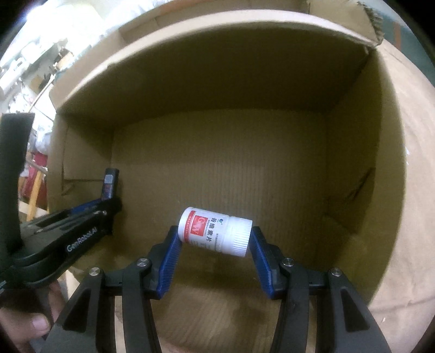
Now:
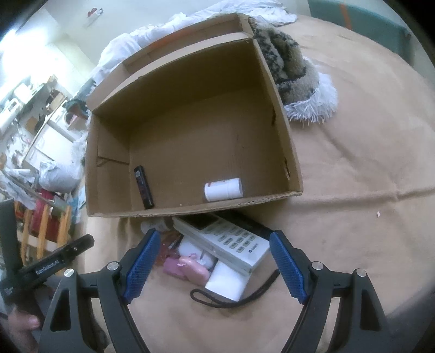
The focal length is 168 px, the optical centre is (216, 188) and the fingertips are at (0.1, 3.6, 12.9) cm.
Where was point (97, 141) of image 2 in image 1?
[62, 155]
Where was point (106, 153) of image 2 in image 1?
[75, 172]
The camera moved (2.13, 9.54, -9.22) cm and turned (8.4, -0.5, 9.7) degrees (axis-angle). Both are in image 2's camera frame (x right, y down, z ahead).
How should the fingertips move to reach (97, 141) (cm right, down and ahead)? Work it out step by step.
Match in image 1: (62, 155)
Lens distortion: too large to triangulate
Depth ≈ 23.1 cm
Right of the camera ≈ -20.9 cm
Down from the camera ≈ -8.3 cm
Offset = (right, down, depth) - fingertips = (-20.9, -8.3, 23.1) - (0.1, 3.6, 12.9) = (-21.0, -11.9, 10.2) cm
Between the fingers? no
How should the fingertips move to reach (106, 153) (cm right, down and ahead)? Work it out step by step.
Match in image 1: (75, 172)
Lens distortion: too large to triangulate
Depth ≈ 25.0 cm
Right of the camera ≈ -19.9 cm
Down from the camera ≈ -6.3 cm
Offset = (right, down, depth) - fingertips = (-19.9, -6.3, 25.0) - (0.1, 3.6, 12.9) = (-20.0, -9.9, 12.1) cm
Between the fingers? no
